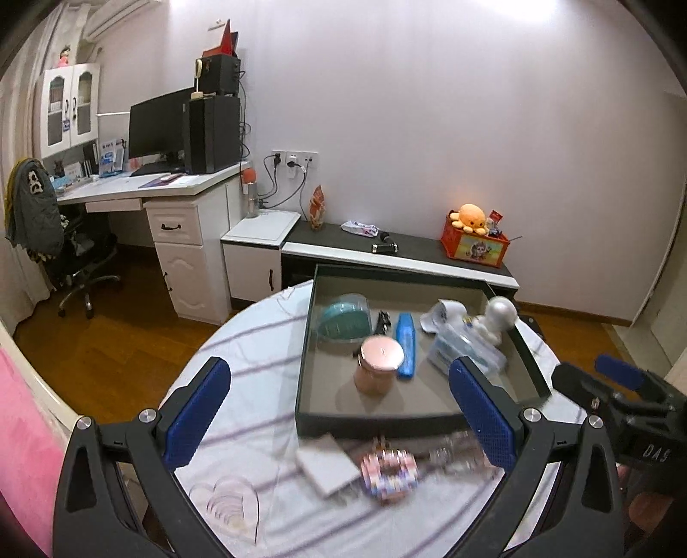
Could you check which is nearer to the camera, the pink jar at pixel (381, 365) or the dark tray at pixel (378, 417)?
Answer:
The dark tray.
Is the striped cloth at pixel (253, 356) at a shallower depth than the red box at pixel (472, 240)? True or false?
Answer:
True.
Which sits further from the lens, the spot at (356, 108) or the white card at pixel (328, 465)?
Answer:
The spot at (356, 108).
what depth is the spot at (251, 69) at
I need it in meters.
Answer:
Roughly 0.986 m.
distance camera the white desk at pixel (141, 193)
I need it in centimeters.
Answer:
Roughly 86.5 cm.
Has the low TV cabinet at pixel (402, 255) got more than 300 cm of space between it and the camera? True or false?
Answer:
False.
